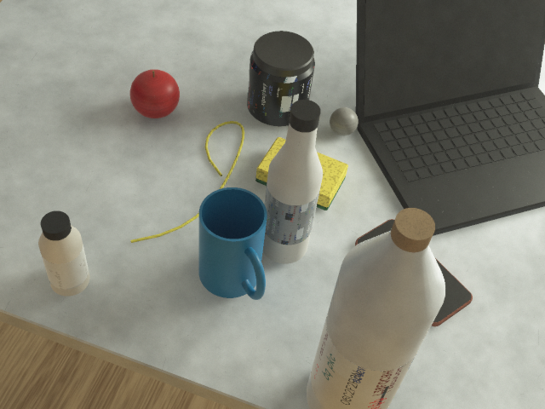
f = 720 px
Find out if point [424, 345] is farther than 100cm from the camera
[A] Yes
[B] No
[B]
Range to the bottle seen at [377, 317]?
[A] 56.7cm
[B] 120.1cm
[A]
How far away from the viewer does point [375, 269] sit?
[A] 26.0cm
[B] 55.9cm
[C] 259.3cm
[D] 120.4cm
[B]
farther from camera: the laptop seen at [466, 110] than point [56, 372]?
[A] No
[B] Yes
[A]
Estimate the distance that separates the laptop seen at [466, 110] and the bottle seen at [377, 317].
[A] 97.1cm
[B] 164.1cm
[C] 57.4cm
[C]
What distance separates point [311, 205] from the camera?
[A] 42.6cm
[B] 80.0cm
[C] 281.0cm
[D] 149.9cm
[B]
